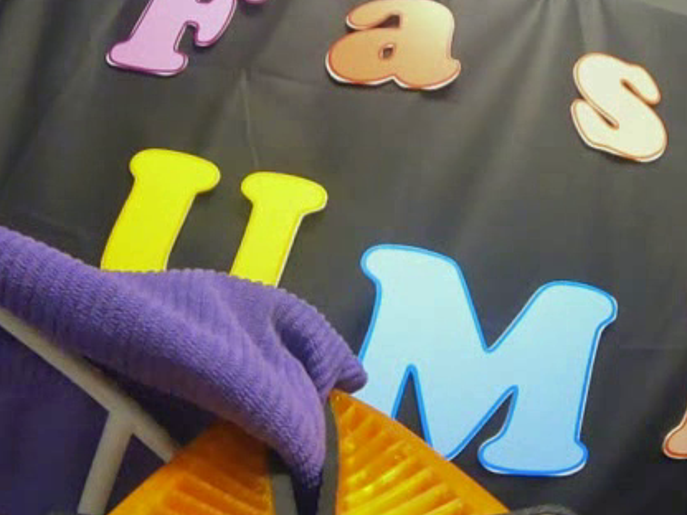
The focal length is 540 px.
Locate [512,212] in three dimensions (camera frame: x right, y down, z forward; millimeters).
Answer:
(233, -63, 707)

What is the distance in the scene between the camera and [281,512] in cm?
8.8

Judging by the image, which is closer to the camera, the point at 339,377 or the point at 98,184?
the point at 339,377

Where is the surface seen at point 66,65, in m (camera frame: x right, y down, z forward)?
(-0.549, -0.408, 0.881)

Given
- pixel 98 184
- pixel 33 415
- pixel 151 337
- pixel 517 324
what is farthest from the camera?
pixel 98 184

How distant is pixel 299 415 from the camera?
112 millimetres

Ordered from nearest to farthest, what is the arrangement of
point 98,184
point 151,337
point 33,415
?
point 151,337 < point 33,415 < point 98,184

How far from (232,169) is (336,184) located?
6.36 inches

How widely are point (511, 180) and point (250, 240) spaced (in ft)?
1.242

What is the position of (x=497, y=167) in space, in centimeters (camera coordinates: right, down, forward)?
(22.4, -13.9, 73.4)

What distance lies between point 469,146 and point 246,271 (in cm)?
37.8

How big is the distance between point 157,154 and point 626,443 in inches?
33.01

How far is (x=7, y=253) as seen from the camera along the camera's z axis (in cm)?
9.5

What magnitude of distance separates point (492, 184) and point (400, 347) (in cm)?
28.7

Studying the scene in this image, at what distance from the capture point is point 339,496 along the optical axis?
93 millimetres

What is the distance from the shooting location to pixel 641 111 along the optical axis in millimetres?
743

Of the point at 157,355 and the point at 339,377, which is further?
the point at 339,377

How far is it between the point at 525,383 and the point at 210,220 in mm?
496

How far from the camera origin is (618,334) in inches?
24.84

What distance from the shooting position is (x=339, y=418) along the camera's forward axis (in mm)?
128

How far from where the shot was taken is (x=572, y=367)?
0.619 metres

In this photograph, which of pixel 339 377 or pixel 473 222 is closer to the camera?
pixel 339 377

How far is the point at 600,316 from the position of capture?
637 mm
